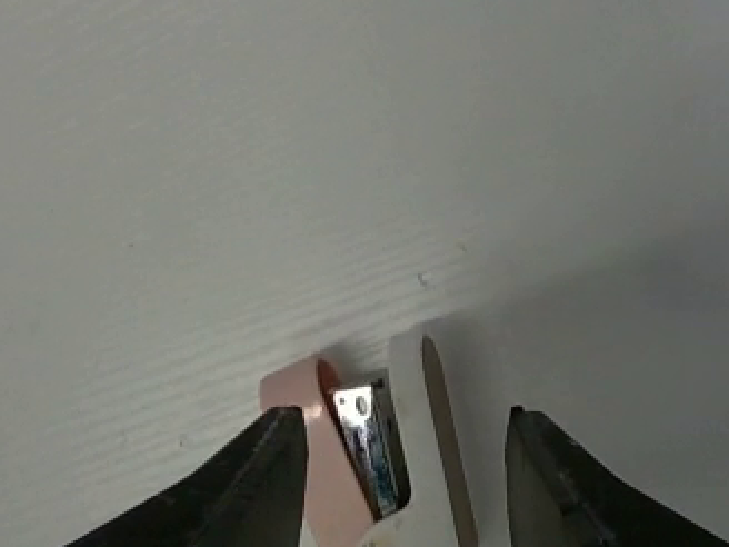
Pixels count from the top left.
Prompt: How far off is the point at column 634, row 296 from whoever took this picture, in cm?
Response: That's 21.0 cm.

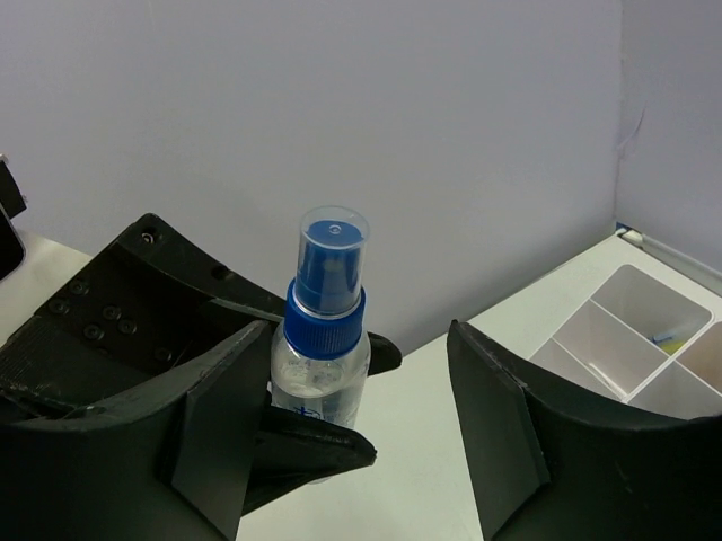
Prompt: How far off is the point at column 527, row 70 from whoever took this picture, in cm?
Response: That's 48.7 cm.

